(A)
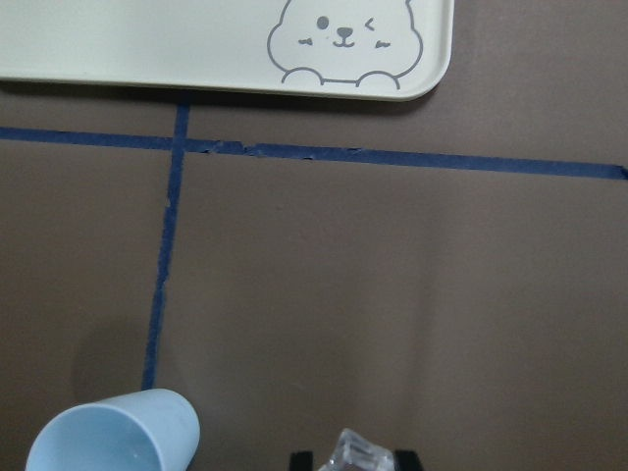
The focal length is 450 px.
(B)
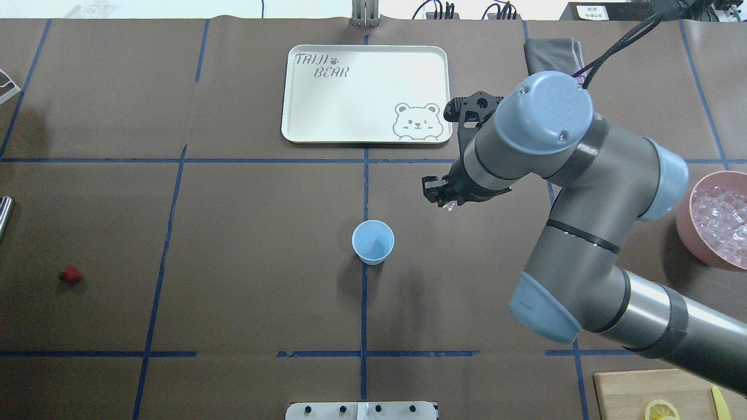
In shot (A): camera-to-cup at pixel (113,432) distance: 29 centimetres
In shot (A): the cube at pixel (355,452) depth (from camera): 21 centimetres
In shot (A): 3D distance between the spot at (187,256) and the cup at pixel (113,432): 12 centimetres
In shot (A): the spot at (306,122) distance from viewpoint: 33 centimetres
